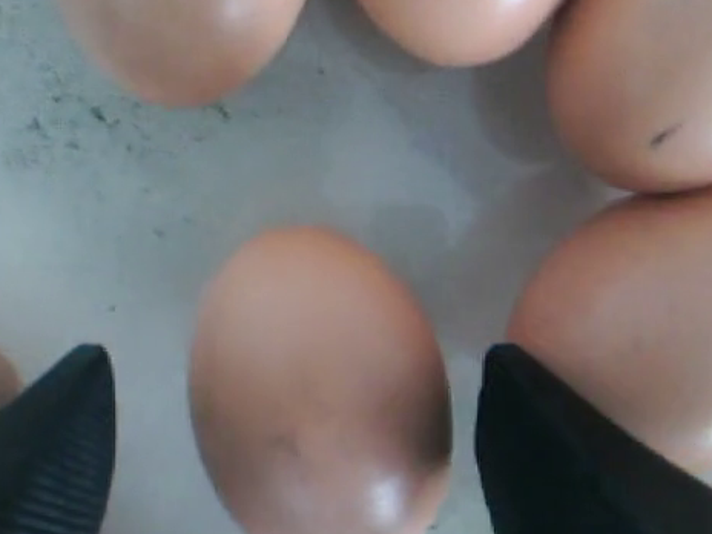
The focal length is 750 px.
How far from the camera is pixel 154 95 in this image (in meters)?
0.114

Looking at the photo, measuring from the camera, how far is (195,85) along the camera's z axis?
0.363ft

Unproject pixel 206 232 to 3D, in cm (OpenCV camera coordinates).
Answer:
(-3.1, -0.7, 15.3)

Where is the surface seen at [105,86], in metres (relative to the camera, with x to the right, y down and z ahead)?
(-0.050, -0.036, 0.146)

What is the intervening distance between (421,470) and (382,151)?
0.063 meters

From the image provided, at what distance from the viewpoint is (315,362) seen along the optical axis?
11.4 cm

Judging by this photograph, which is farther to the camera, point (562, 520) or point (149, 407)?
point (149, 407)

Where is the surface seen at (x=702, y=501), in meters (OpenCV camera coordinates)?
(0.034, 0.023, 0.080)

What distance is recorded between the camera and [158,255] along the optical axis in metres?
0.153

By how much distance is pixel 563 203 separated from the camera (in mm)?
153

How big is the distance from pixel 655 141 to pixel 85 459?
3.50 inches

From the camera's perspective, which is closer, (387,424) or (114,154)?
(387,424)

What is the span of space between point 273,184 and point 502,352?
0.060 meters

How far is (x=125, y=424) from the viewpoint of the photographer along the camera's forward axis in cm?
15.7

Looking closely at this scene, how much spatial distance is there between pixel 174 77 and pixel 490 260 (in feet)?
0.248

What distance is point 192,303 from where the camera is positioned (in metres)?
0.155

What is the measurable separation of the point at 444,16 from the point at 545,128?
1.97 inches

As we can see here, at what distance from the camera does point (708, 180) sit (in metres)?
0.114

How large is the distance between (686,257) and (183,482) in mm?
107

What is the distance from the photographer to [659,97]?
105mm
